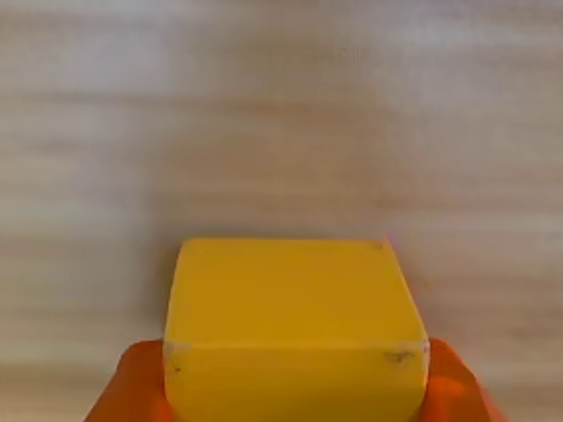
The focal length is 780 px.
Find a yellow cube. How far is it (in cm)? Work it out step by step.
Location: (292, 337)
Edge pixels: (167, 394), (423, 394)
Size in pixels = 423 - 167 = 256 px
Physical size ≈ 4.0 cm
Distance = focal length * physical size / size in pixels = 780 * 4.0 / 256 = 12.2 cm
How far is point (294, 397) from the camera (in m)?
0.122
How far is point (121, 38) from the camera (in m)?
0.131
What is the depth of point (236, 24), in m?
0.130
